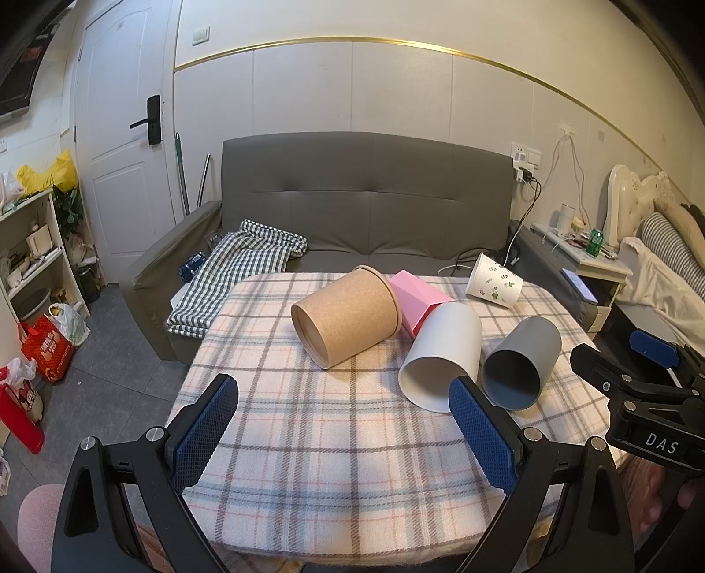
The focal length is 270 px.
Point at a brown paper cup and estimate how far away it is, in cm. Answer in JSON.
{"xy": [348, 315], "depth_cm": 25.3}
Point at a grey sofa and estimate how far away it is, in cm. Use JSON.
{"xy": [366, 203], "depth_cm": 92.6}
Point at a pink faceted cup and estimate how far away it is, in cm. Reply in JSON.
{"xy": [417, 299], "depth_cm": 29.7}
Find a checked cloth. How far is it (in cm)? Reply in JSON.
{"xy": [238, 264], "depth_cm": 77.6}
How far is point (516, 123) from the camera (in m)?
0.784
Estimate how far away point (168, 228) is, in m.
1.140
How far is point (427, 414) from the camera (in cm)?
23.4
